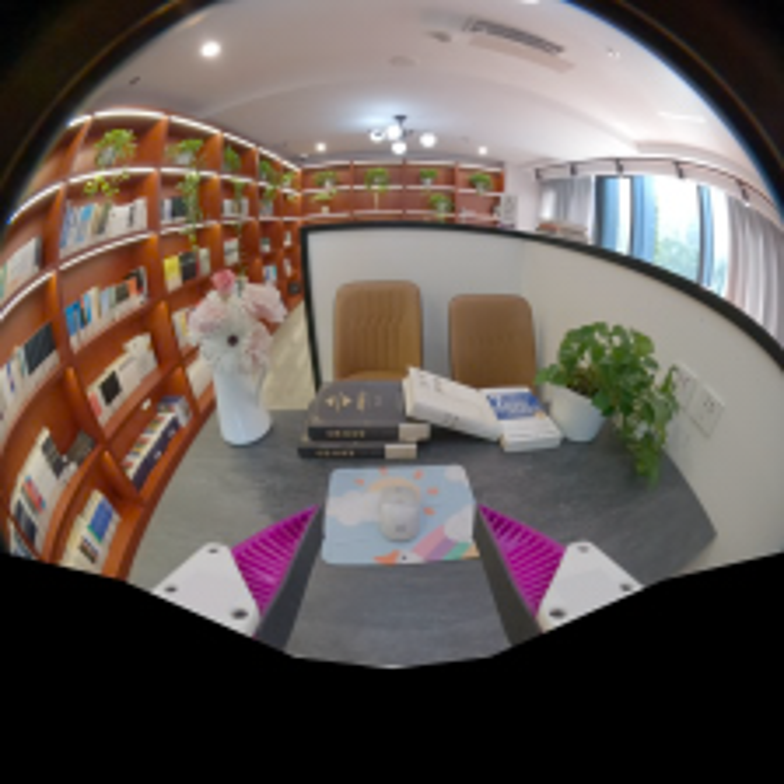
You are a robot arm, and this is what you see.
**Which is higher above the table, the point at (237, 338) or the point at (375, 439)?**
The point at (237, 338).

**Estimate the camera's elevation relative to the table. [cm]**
43.0 cm.

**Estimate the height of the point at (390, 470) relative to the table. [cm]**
0.0 cm.

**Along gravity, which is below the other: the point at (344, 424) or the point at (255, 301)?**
The point at (344, 424).

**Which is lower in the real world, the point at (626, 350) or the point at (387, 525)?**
The point at (387, 525).

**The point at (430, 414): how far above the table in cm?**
7.9 cm.

